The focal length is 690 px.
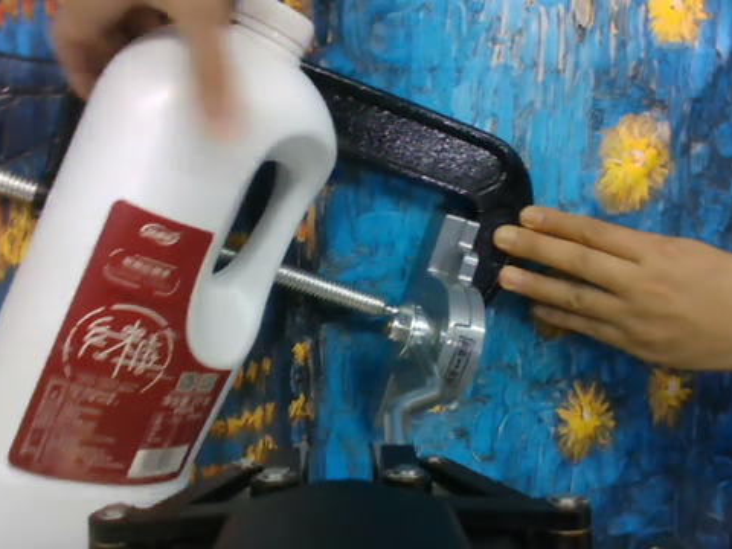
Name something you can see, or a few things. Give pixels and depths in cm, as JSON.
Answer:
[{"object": "red label", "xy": [113, 351], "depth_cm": 31.3}, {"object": "white jug", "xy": [124, 290], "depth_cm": 30.5}]

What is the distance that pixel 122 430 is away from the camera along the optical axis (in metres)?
0.33

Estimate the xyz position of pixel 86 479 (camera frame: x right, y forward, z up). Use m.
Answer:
(-0.134, 0.331, -0.098)

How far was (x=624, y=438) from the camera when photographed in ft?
1.69

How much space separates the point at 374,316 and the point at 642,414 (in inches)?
8.74

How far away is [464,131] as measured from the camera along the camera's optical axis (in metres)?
0.42

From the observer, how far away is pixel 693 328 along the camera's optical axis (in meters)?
0.42

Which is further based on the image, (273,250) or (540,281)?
(540,281)

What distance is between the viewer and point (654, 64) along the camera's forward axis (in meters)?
0.46

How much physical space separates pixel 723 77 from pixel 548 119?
129 mm

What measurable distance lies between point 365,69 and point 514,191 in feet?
0.40

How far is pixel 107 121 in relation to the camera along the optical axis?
11.87 inches

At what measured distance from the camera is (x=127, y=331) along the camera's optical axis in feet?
1.02

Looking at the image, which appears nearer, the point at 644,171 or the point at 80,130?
the point at 80,130

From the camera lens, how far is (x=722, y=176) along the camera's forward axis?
489 millimetres

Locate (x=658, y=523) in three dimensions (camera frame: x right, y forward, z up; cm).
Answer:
(22.4, 53.8, -19.2)

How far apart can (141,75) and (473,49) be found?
218mm

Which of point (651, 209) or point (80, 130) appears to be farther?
point (651, 209)
